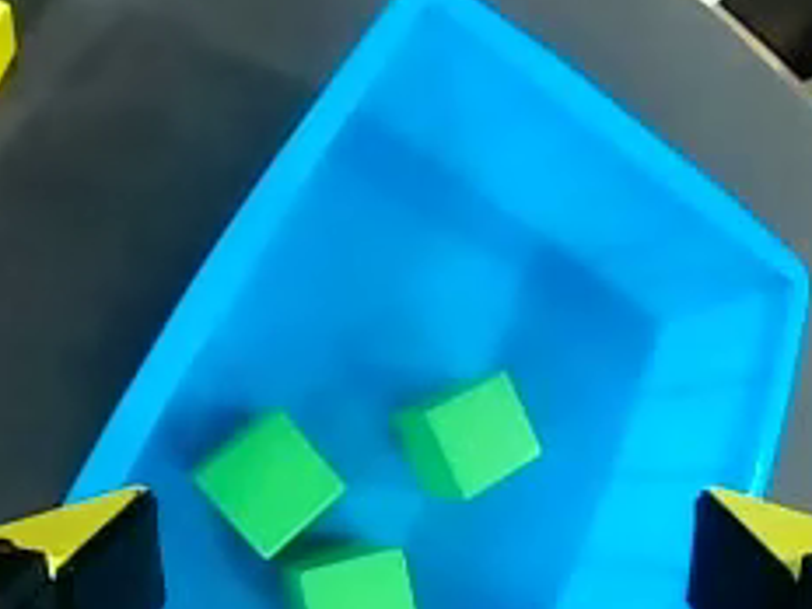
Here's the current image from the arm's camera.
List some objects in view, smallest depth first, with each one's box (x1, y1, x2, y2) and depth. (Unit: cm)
1. green cube: [192, 410, 343, 560], 18.4 cm
2. green cube: [392, 371, 539, 500], 20.4 cm

